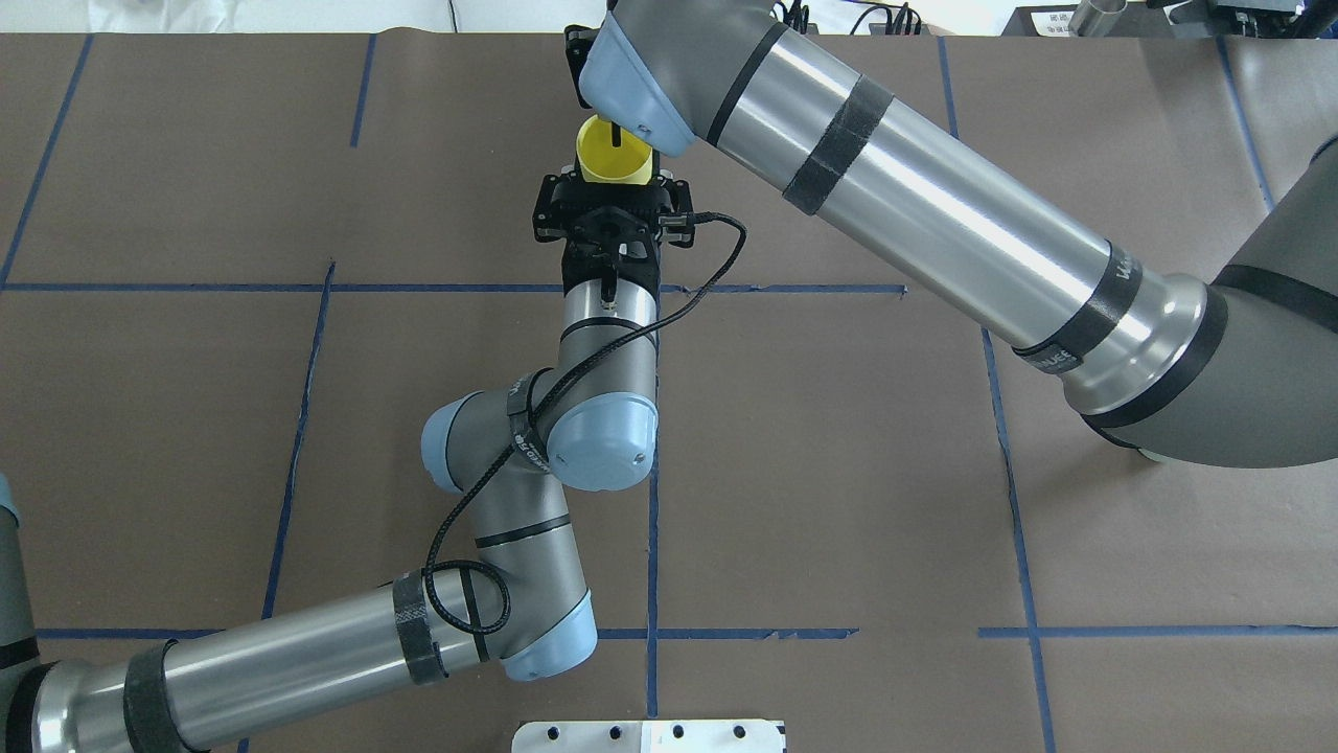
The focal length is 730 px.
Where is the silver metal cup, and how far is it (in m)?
(1090, 18), 1.076 m
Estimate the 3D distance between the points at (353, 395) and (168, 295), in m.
0.277
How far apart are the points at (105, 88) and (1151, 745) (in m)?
1.482
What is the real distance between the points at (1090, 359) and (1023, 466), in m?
0.467
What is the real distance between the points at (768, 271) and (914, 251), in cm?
50.7
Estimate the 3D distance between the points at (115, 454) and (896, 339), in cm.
90.4
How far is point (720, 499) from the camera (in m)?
0.806
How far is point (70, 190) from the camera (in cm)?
93.6
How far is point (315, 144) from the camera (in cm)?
97.0
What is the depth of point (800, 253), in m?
0.917
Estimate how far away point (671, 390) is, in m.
0.853
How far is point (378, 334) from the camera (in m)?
0.870
